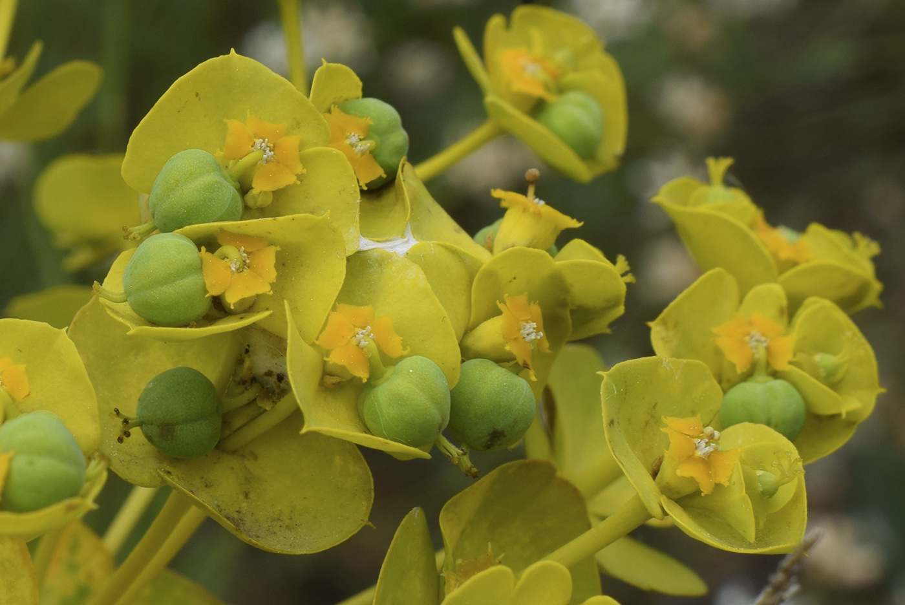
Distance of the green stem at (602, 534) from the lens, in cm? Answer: 7.4 centimetres.
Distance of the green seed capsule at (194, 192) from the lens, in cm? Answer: 6.7 centimetres.
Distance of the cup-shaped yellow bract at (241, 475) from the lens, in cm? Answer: 7.2 centimetres.
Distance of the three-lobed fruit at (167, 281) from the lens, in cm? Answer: 6.5 centimetres.
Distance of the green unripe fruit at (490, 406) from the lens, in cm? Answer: 6.9 centimetres.
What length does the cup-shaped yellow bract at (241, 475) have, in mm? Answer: 19 millimetres.
